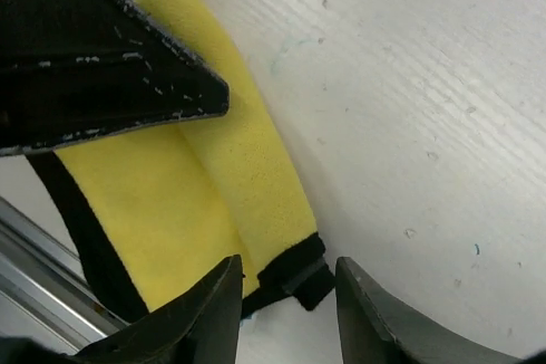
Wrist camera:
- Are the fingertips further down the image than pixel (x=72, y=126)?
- yes
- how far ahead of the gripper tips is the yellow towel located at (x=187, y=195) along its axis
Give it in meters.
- 0.055 m
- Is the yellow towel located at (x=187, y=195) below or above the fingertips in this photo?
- above
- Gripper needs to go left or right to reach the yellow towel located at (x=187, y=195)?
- left
